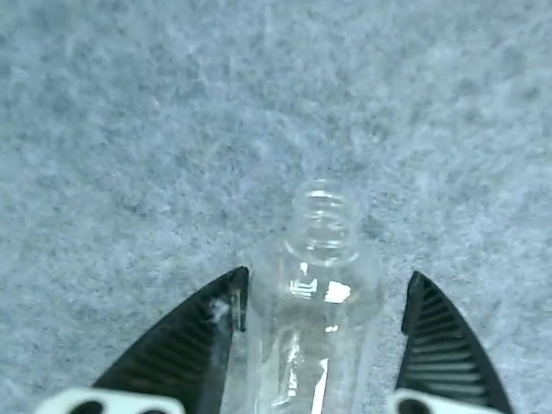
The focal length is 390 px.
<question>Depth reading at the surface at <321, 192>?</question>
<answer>5.0 inches</answer>
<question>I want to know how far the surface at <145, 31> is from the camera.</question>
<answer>4.3 inches</answer>
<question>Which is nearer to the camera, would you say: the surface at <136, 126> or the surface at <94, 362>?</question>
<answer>the surface at <136, 126></answer>
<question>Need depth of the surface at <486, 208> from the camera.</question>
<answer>4.9 inches</answer>
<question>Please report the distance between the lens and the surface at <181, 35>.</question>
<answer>4.3 inches</answer>
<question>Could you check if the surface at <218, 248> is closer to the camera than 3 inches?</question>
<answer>no</answer>
